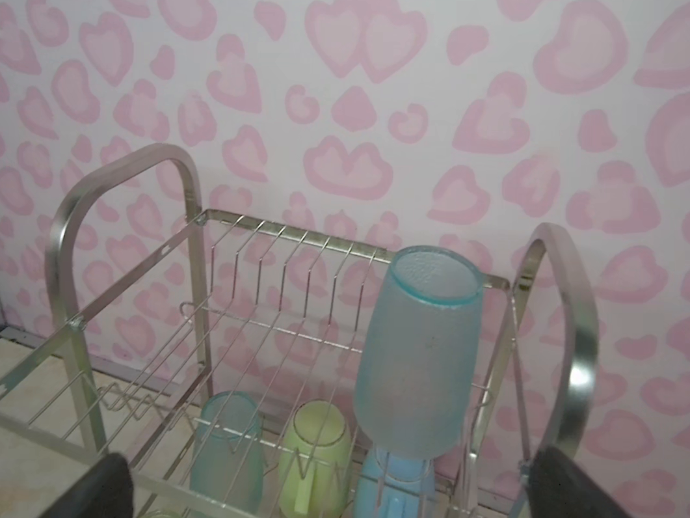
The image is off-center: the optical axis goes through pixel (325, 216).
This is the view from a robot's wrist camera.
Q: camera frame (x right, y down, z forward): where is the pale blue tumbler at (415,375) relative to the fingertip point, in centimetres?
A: [5.6, 3.6, 17.7]
